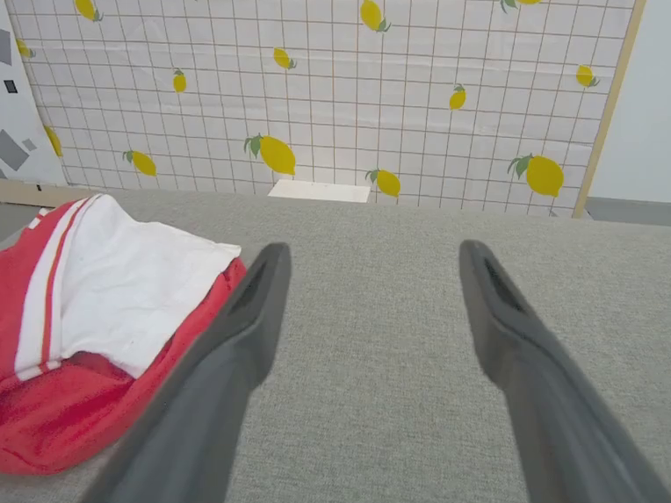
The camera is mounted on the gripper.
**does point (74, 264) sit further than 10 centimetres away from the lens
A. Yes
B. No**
A

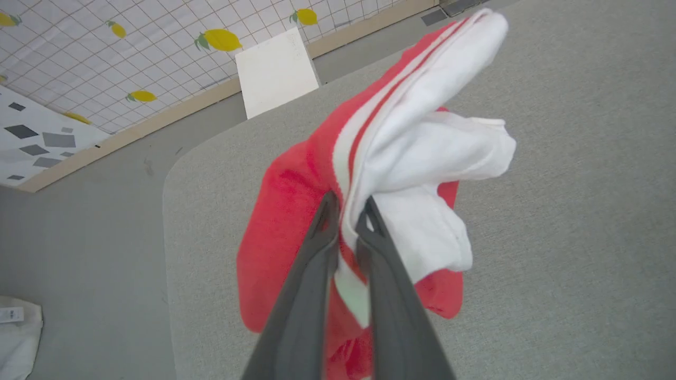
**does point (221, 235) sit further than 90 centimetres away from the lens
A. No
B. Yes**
A

